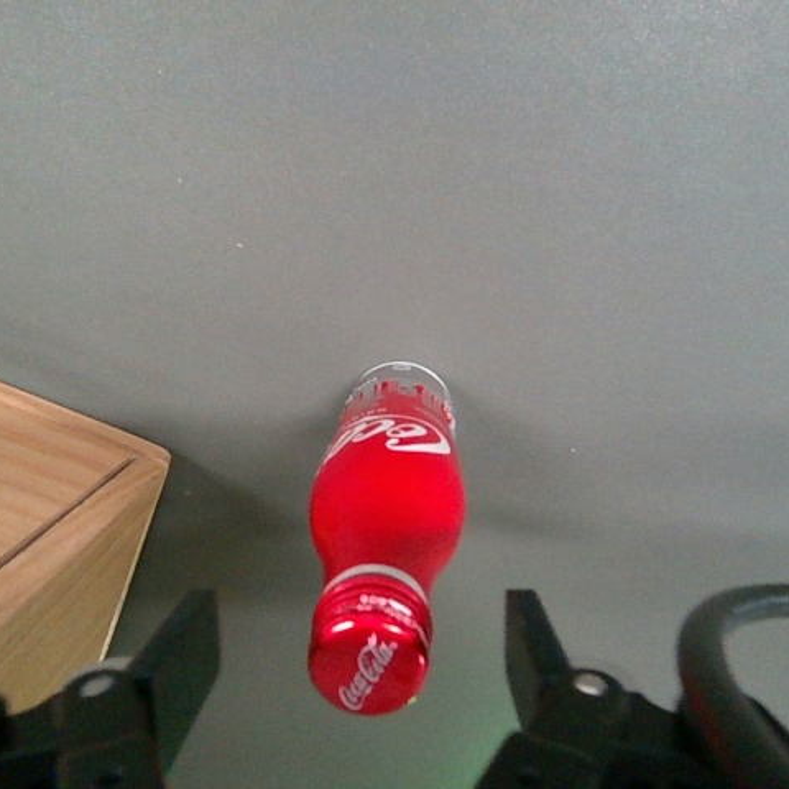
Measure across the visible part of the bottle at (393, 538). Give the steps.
Actual size ≈ 4.3 cm
Endpoints: (312, 537), (457, 539)
Size in the image = √((457 - 312)² + (539 - 537)²) = 145 px
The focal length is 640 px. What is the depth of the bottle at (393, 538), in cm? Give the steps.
Depth = focal length × actual size / size in the image = 640 × 4.3 / 145 = 19.0 cm
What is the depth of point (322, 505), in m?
0.19
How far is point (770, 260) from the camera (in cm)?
29.4
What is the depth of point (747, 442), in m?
0.32
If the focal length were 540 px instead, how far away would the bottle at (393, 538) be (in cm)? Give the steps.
Depth = focal length × actual size / size in the image = 540 × 4.3 / 145 = 16.0 cm
